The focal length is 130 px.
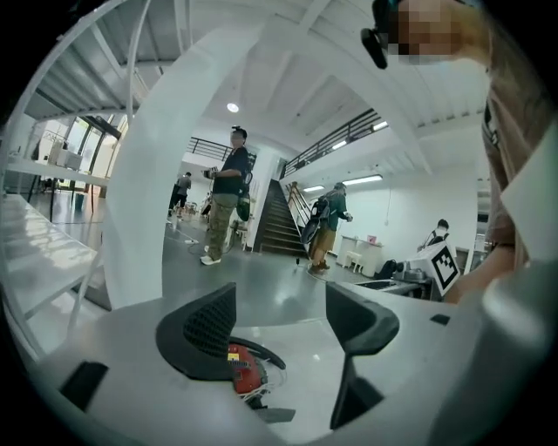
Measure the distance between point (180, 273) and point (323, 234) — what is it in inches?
75.95

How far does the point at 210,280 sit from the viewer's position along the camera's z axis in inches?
45.34

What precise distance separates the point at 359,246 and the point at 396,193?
5.023 feet

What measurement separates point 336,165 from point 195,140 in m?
6.158

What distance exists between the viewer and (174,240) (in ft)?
5.990

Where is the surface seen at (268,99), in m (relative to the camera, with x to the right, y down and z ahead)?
(-0.496, -5.068, 4.267)

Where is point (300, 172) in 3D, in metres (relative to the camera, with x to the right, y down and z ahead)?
(0.692, -1.749, 4.498)

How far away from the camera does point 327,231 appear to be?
196.7 centimetres

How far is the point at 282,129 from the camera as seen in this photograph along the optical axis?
5.845 metres

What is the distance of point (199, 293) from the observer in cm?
90.4

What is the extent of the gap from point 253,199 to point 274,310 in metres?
2.263

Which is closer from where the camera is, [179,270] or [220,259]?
[179,270]

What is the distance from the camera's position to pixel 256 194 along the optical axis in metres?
2.761

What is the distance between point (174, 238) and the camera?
6.301 ft

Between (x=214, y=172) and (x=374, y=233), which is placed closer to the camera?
(x=214, y=172)

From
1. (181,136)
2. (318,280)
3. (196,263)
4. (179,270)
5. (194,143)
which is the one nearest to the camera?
(181,136)

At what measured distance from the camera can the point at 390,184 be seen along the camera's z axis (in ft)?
8.593
